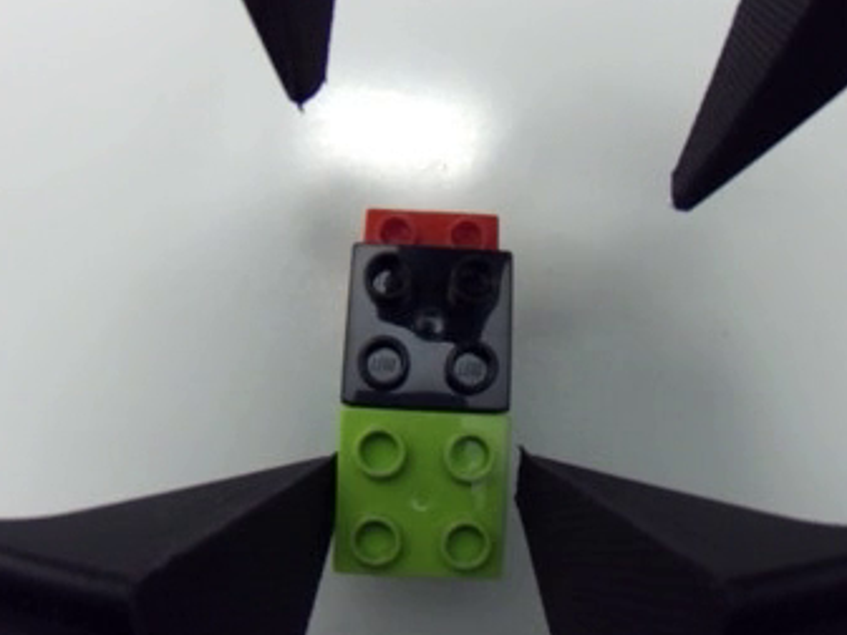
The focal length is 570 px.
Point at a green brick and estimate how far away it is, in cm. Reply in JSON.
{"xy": [424, 492], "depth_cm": 9.1}
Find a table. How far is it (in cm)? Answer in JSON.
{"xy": [23, 207], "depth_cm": 15.1}
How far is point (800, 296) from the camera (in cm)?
15.2
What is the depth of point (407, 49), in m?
0.166
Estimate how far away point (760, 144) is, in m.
0.074
